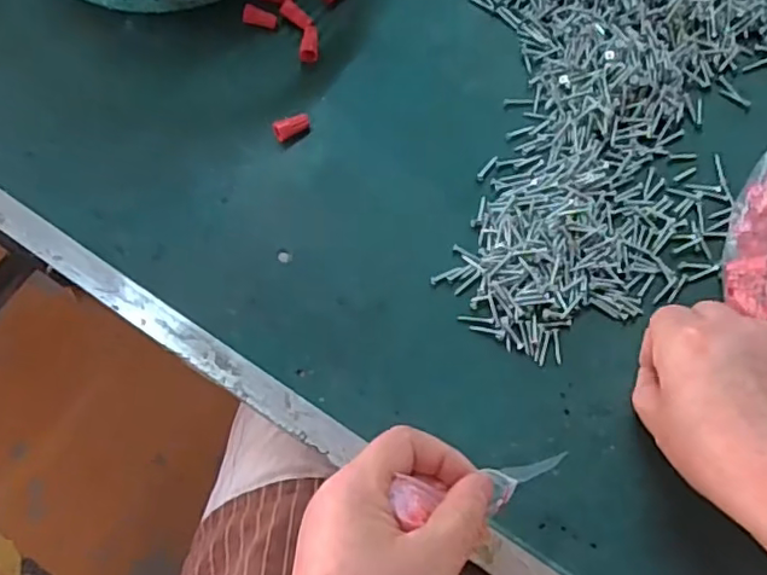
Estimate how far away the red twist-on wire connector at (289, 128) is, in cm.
43.2
